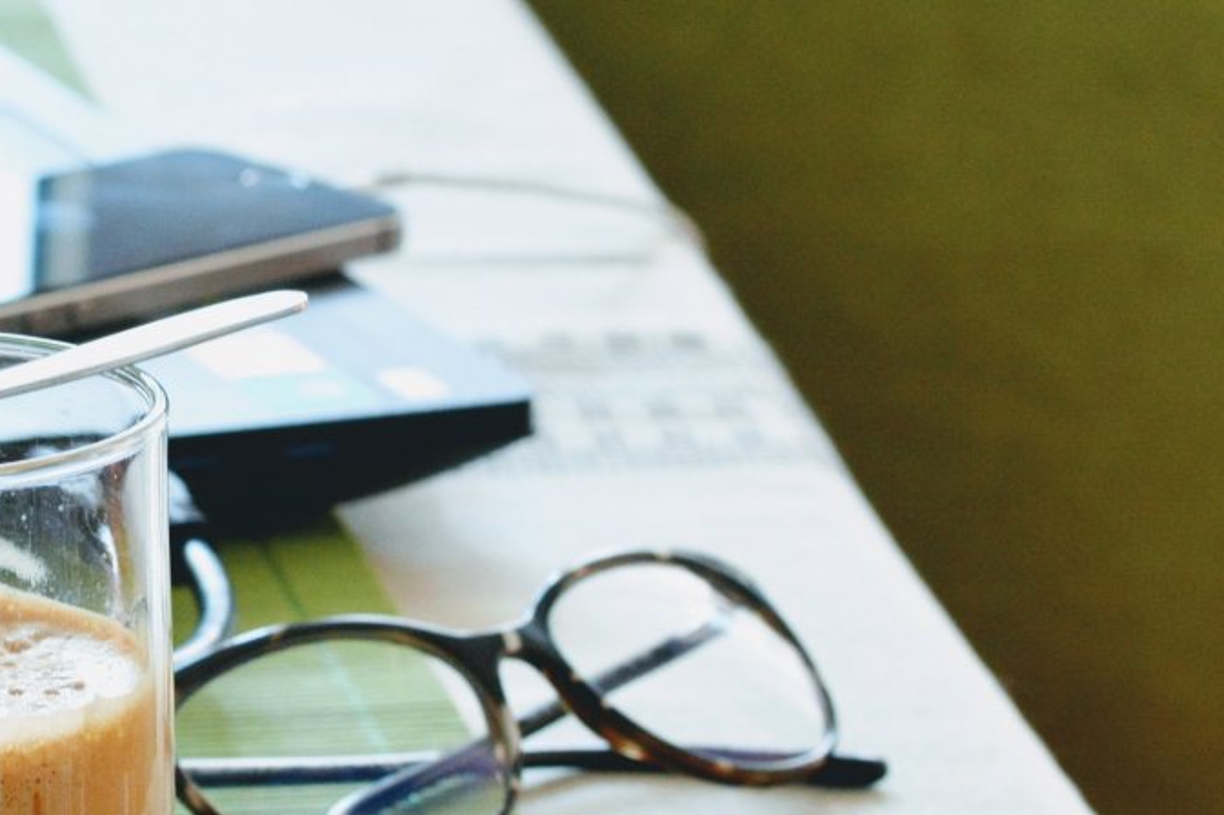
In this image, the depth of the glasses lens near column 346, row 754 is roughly 0.754 m.
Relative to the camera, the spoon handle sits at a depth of 0.588 m.
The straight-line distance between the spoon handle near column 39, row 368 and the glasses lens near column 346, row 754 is 0.185 m.
